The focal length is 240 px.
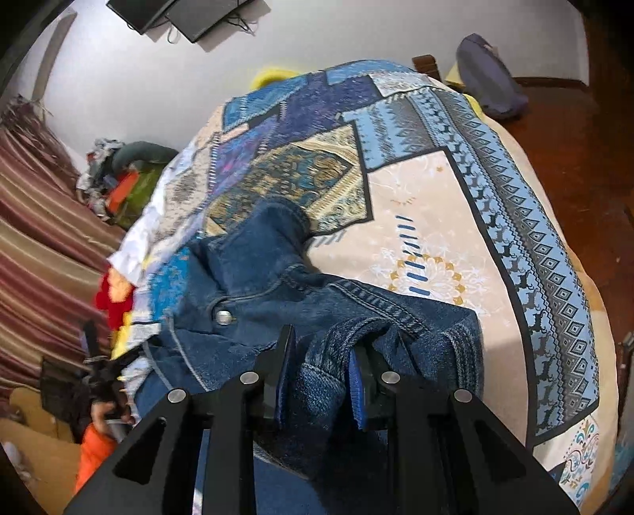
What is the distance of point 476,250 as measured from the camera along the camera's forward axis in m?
0.16

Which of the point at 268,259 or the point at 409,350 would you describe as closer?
the point at 409,350

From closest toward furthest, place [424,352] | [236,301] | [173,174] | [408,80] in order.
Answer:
[424,352] → [236,301] → [408,80] → [173,174]

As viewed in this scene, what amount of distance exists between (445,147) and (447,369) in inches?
8.99

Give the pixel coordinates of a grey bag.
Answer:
(487, 75)

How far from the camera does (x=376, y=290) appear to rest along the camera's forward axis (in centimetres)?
15.6

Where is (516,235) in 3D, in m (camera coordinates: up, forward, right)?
(0.026, 0.151, 0.161)

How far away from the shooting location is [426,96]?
0.816 ft

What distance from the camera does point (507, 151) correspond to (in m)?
0.19

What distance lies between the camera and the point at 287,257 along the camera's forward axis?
0.646ft

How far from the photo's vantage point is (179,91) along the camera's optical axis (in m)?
1.00

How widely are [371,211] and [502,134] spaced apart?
302mm

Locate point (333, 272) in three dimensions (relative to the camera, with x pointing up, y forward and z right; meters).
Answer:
(-0.005, 0.202, 0.011)

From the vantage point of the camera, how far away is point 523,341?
0.11 metres

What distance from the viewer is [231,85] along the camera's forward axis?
104.7 cm

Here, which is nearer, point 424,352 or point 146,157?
point 424,352

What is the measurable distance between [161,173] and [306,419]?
75.64 inches

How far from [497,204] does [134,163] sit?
1871 millimetres

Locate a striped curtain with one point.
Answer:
(44, 222)
